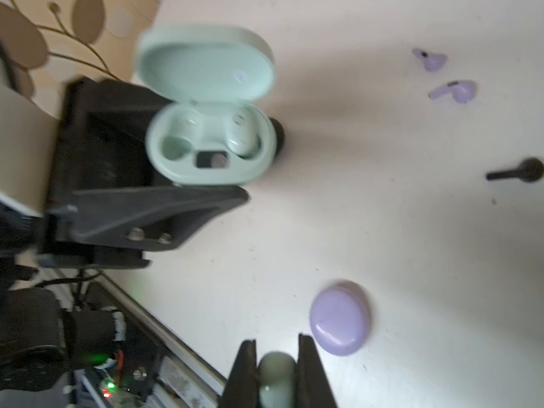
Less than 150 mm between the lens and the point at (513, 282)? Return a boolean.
False
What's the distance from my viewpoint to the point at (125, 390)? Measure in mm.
349 mm
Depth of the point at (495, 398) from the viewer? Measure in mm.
188 mm
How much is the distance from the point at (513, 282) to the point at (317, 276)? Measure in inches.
5.7 in
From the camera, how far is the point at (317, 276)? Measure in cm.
26.9 cm
